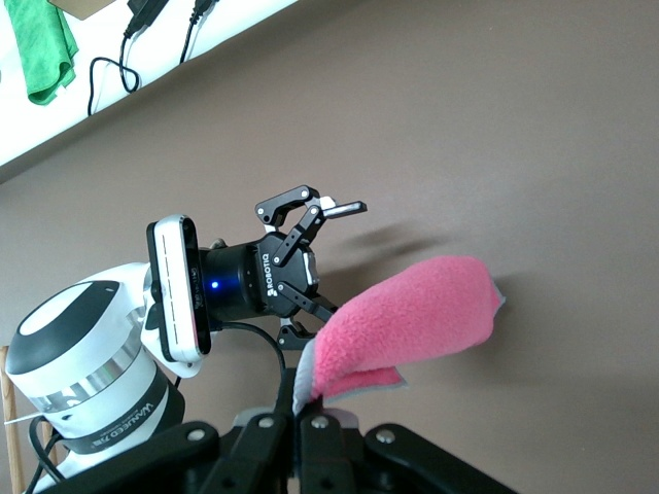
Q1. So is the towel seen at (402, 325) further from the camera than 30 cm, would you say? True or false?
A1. False.

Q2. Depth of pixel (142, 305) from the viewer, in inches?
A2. 14.4

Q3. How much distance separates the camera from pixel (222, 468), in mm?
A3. 91

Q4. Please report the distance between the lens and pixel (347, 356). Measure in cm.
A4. 14.7

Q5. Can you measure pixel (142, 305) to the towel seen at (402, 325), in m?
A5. 0.290

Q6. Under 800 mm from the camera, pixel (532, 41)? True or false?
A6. True.

